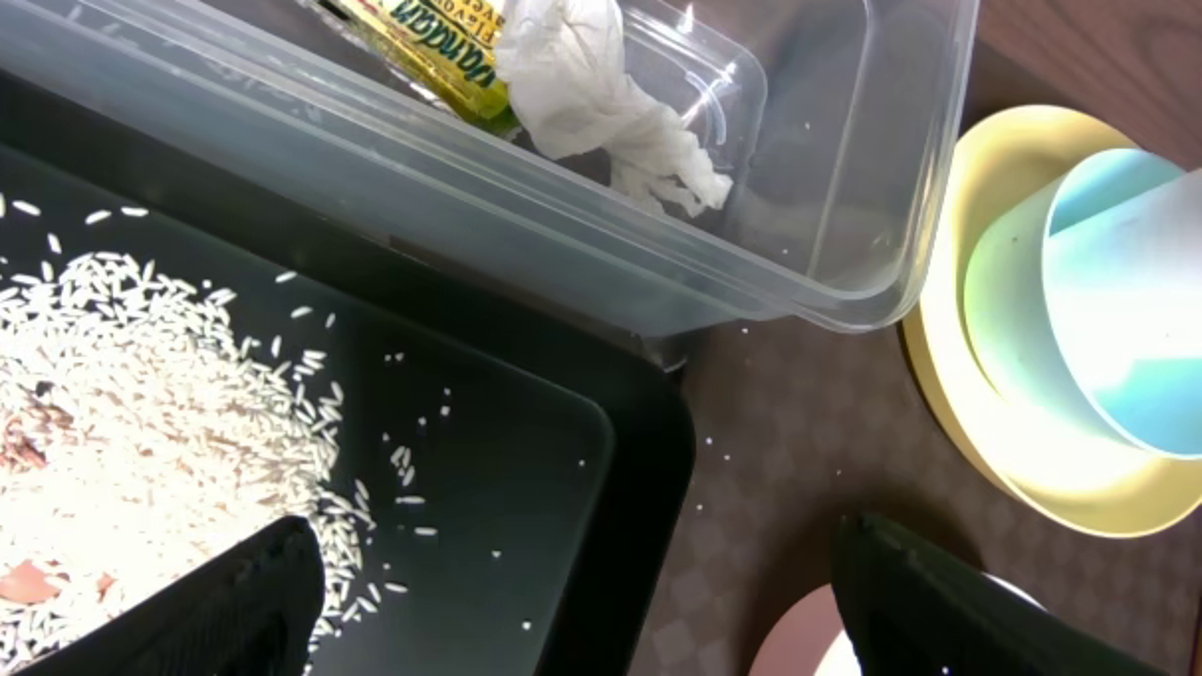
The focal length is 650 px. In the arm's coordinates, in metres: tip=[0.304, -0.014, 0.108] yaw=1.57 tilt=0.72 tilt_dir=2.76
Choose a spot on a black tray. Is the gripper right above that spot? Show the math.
Black tray: at (560, 401)
Spot straight below the gripper: (455, 496)
Gap right in the image: about 0.033 m
Gap up in the image: about 0.030 m
Image right, in the arm's axes = (cos(yaw), sin(yaw)) = (cos(1.57), sin(1.57)) = (0.001, 1.000)
Image up, in the arm's axes = (-sin(yaw), cos(yaw)) = (-1.000, 0.001)
Move = gap right * image right + gap up * image up = 0.033 * (0.001, 1.000) + 0.030 * (-1.000, 0.001) = (-0.030, 0.033) m
Goal = tip + move = (0.304, -0.014) + (-0.030, 0.033) = (0.274, 0.019) m
Length of the move = sqrt((-0.030)^2 + 0.033^2) = 0.045 m
Lined up (within 0.02 m)? 0.045 >= 0.02, so no
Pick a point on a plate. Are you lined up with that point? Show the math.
Plate: at (1119, 494)
Spot straight below the gripper: (455, 496)
Gap right in the image: about 0.278 m
Gap up in the image: about -0.001 m
Image right, in the arm's axes = (cos(yaw), sin(yaw)) = (cos(1.57), sin(1.57)) = (0.001, 1.000)
Image up, in the arm's axes = (-sin(yaw), cos(yaw)) = (-1.000, 0.001)
Move = gap right * image right + gap up * image up = 0.278 * (0.001, 1.000) + (-0.001) * (-1.000, 0.001) = (0.001, 0.278) m
Goal = tip + move = (0.304, -0.014) + (0.001, 0.278) = (0.305, 0.264) m
Length of the move = sqrt(0.001^2 + 0.278^2) = 0.278 m
Lined up (within 0.02 m)? 0.278 >= 0.02, so no
